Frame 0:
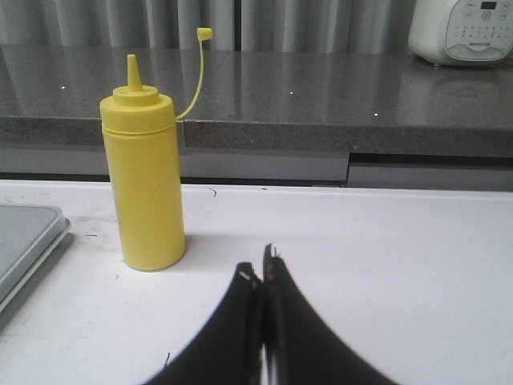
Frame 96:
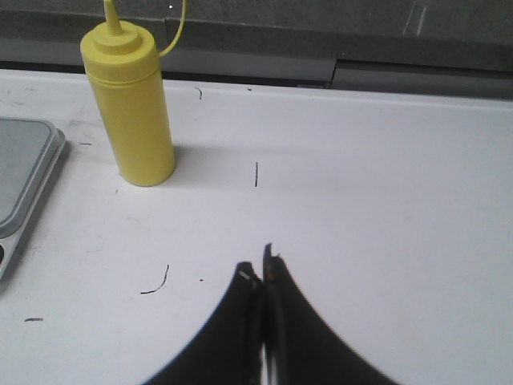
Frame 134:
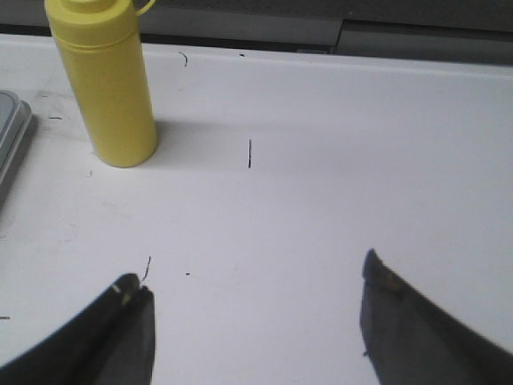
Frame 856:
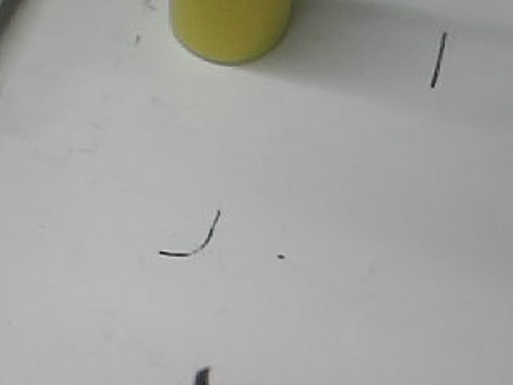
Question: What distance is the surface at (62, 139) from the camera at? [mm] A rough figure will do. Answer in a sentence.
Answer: That's 400 mm.

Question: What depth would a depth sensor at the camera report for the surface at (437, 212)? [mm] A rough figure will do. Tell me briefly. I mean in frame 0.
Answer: Depth: 498 mm.

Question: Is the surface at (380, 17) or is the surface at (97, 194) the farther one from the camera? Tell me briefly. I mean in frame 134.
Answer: Probably the surface at (380, 17).

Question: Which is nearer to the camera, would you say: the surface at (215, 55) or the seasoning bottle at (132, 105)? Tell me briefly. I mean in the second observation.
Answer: The seasoning bottle at (132, 105), I think.

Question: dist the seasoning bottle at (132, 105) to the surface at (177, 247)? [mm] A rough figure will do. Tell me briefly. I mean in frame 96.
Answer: 145 mm or so.

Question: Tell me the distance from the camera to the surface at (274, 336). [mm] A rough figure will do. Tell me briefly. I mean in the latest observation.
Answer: Close to 359 mm.

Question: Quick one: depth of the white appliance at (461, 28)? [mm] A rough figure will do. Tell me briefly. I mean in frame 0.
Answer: 818 mm.

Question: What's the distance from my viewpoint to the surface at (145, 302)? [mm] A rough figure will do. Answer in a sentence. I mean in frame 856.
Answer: Its depth is about 361 mm.

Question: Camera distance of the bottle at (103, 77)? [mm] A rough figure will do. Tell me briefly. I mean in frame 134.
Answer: 330 mm or so.

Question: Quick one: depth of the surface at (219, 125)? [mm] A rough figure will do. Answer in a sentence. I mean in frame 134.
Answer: It's roughly 469 mm from the lens.

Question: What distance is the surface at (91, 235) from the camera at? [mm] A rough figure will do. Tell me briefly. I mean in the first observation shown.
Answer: 445 mm from the camera.

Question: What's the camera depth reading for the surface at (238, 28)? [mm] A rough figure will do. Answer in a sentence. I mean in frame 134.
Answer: The depth is 529 mm.

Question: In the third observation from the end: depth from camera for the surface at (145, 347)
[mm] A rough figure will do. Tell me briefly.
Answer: Maybe 338 mm.

